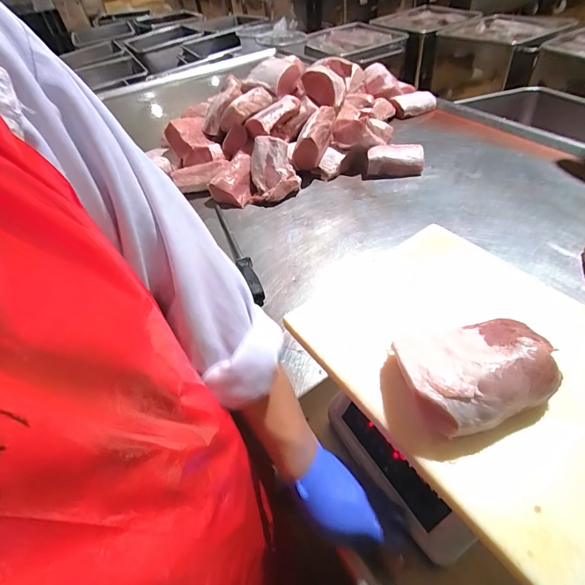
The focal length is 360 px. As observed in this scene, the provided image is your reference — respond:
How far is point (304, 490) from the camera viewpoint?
373mm

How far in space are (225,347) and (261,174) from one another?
0.75m

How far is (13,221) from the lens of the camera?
16.2 cm

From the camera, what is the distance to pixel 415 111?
140.1 cm

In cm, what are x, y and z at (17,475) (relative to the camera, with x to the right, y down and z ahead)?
(-10.7, 7.1, 14.0)

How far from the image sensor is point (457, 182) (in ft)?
3.40

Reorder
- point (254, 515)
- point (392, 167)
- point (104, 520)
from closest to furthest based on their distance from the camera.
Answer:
point (104, 520)
point (254, 515)
point (392, 167)

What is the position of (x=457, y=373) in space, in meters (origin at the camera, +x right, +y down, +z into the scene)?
(0.152, 0.075, 0.333)

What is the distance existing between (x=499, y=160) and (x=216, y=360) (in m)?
1.14

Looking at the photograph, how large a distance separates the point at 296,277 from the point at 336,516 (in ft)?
1.61

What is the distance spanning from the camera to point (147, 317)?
0.761ft

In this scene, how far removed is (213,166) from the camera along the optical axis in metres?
1.04

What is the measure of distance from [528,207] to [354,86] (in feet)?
2.73

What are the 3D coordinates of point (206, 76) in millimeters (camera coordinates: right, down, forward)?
(-513, -1288, 2146)

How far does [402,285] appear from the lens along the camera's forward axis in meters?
0.65

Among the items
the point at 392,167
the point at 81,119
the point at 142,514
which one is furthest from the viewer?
the point at 392,167

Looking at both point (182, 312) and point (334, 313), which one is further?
point (334, 313)

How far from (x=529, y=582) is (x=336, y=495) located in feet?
0.58

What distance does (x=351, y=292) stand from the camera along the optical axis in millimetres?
720

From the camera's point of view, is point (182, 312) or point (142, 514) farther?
point (182, 312)

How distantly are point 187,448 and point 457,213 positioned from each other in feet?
2.90

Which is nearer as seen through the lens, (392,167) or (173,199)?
(173,199)

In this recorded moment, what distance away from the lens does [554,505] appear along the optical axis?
0.31m
